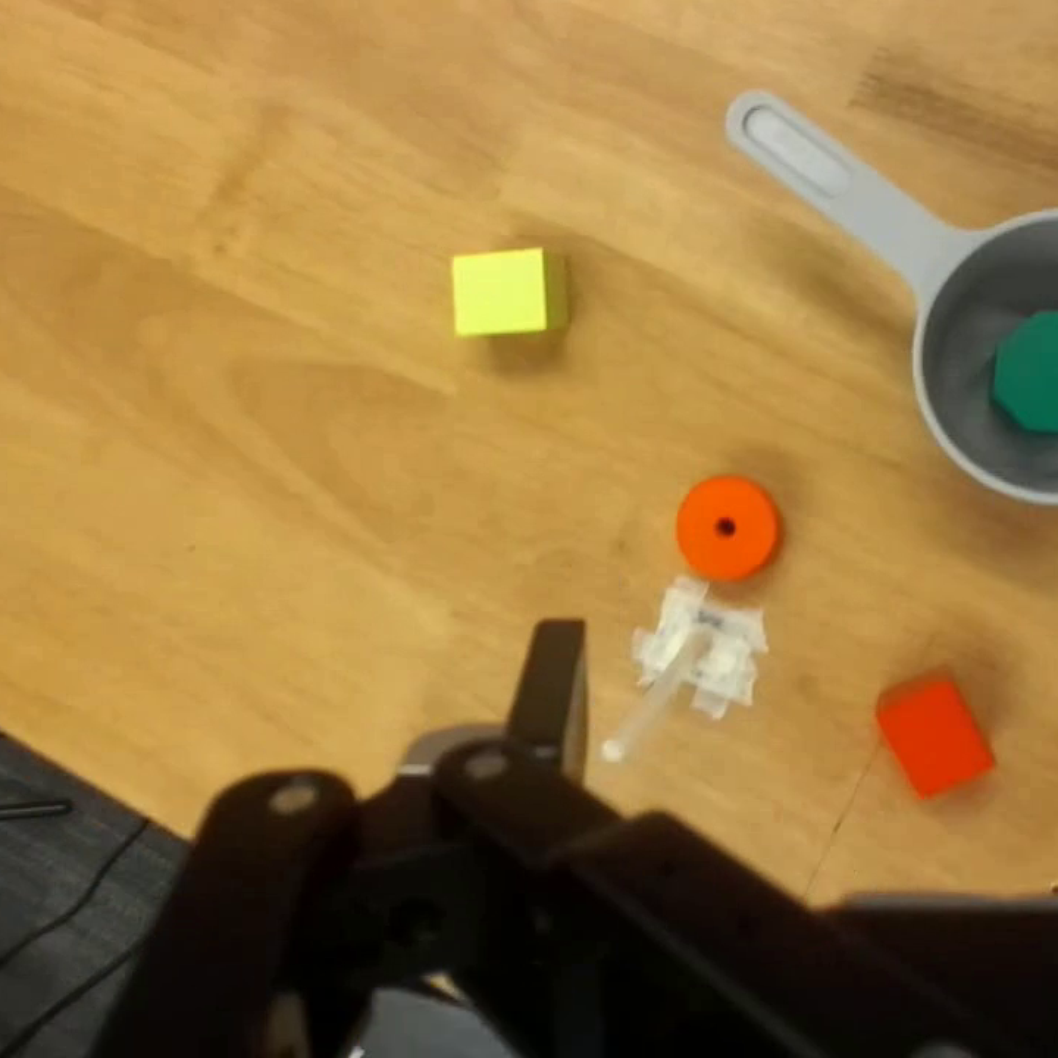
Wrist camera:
How wide does the hand have to open to take the orange disc in cm?

3.8

What's the distance between the orange disc at (733,548) and the peg at (659,697) in cm?

6.2

